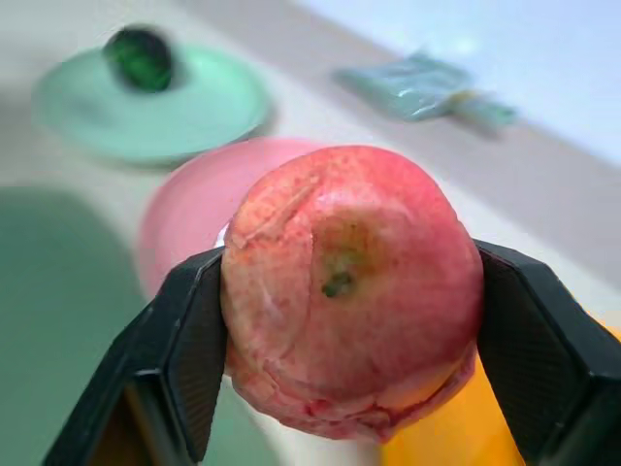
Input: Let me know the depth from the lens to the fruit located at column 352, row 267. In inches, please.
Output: I'd estimate 3.0 in.
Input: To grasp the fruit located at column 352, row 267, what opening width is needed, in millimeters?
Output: Close to 54 mm.
